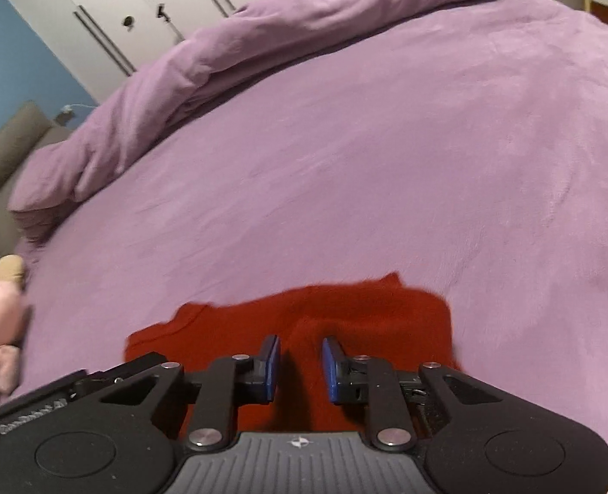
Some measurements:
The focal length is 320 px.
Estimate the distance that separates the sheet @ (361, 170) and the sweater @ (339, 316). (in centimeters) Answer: It comes to 15.7 centimeters.
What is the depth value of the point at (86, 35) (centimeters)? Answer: That's 141.3 centimeters.
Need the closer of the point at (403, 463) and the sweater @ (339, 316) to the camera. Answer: That's the point at (403, 463).
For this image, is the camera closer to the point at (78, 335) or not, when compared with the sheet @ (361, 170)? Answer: No
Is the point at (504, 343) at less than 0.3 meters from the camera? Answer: Yes
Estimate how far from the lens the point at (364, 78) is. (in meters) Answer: The depth is 0.383 meters.
